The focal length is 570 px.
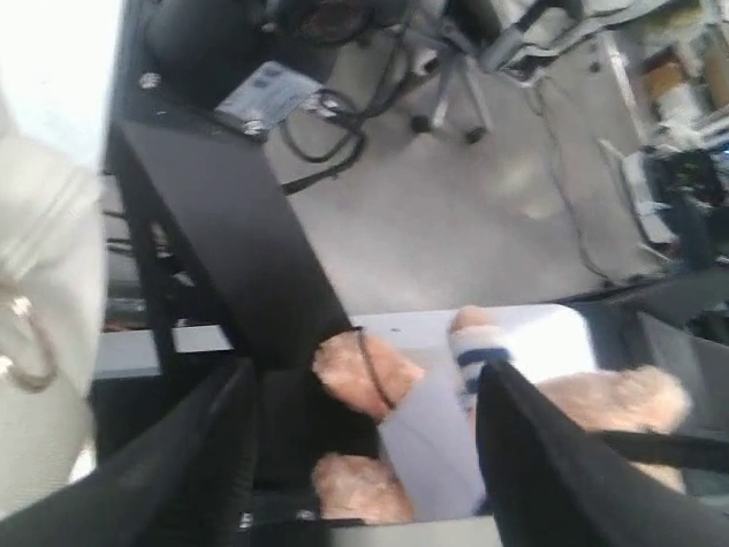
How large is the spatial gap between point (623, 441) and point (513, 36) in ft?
5.452

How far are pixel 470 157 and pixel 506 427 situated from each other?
2.232 metres

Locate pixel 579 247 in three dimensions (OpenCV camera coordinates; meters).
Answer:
(0.976, -0.121, 2.583)

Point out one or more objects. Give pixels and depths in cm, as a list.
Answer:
- bag (40, 296): 16.1 cm

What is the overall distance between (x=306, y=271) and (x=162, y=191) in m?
0.134

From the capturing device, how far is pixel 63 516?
0.214 ft

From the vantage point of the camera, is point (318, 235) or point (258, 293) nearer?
point (258, 293)

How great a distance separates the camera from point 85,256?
17.5cm

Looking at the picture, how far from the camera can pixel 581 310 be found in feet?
1.794

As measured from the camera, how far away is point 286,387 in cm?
44.9

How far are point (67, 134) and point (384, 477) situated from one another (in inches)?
12.04

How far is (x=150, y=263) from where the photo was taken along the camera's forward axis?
0.399 meters

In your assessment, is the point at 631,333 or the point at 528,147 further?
the point at 528,147

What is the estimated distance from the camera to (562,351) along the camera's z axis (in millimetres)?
515

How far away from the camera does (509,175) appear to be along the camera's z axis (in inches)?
94.71

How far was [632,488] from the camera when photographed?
7.4cm

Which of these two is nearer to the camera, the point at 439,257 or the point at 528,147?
the point at 439,257

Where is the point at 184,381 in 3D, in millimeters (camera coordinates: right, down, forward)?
(-153, 92, 488)
